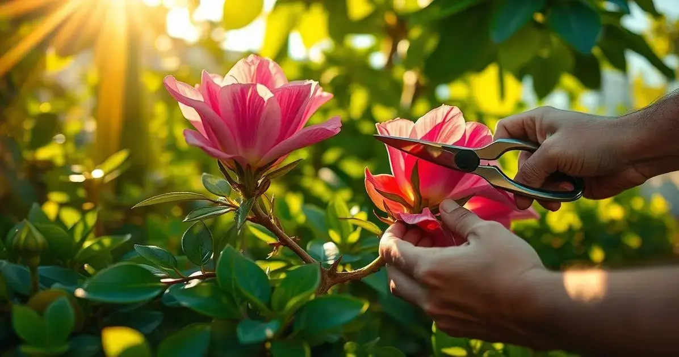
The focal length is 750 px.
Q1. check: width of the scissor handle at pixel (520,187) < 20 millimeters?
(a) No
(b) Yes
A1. a

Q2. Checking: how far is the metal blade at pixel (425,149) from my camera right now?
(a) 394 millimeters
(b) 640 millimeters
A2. b

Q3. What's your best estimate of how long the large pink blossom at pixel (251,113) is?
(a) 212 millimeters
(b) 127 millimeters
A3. b

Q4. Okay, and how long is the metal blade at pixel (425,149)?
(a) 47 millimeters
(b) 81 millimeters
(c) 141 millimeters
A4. b

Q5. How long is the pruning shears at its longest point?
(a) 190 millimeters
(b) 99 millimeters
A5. a

